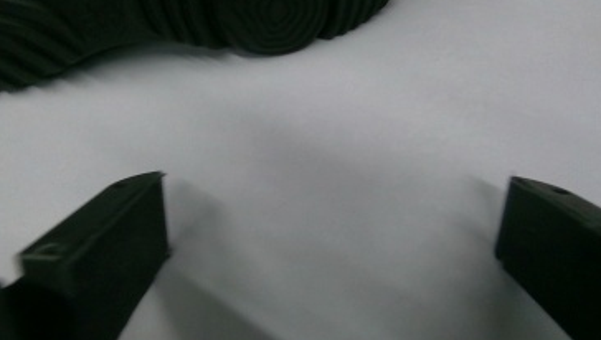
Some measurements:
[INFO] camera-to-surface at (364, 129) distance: 117 millimetres.
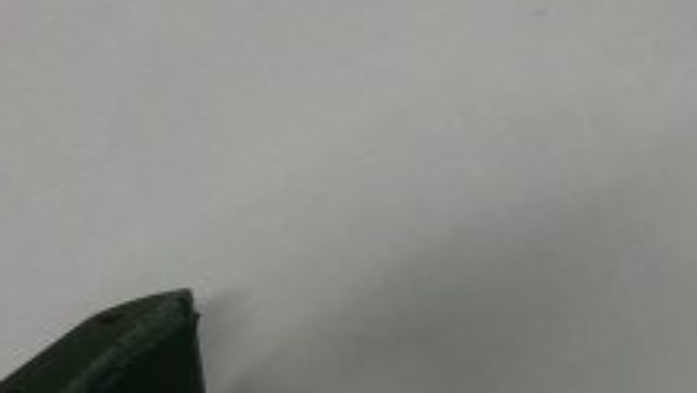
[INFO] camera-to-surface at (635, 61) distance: 127 millimetres.
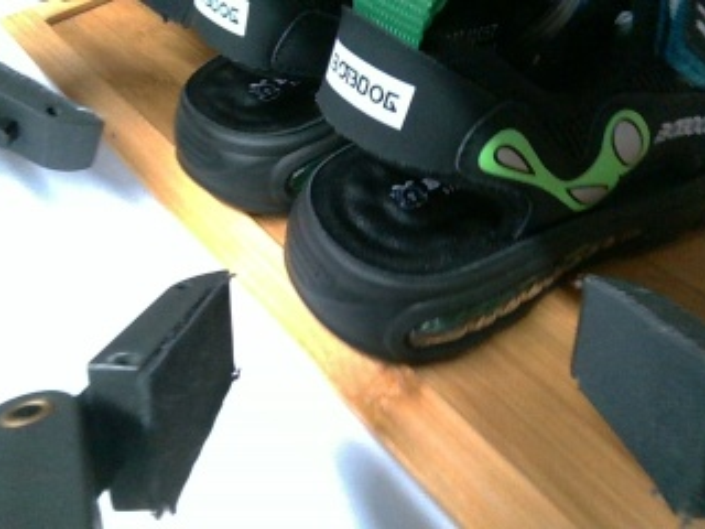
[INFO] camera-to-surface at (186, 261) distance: 177 millimetres.
